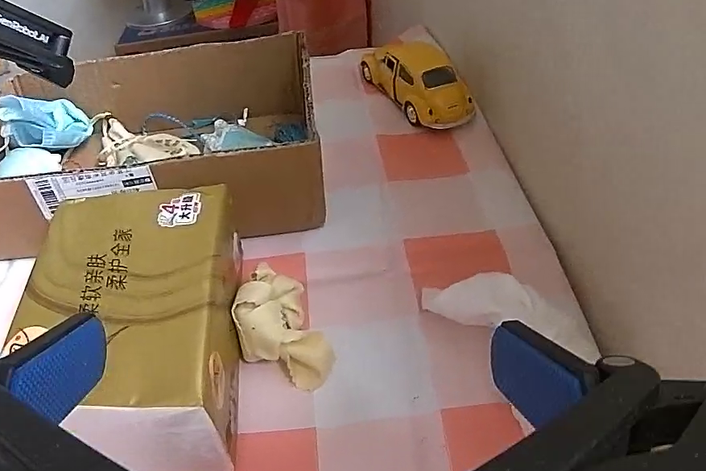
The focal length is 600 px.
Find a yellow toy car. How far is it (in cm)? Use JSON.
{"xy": [417, 76], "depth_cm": 42.2}
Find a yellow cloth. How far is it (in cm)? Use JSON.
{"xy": [270, 301], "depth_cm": 27.8}
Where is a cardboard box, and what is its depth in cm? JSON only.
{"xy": [278, 196], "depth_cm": 33.3}
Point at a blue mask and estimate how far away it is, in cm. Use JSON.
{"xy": [32, 123], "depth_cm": 36.9}
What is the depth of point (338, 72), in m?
0.509
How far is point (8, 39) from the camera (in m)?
0.255
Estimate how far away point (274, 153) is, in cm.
31.5
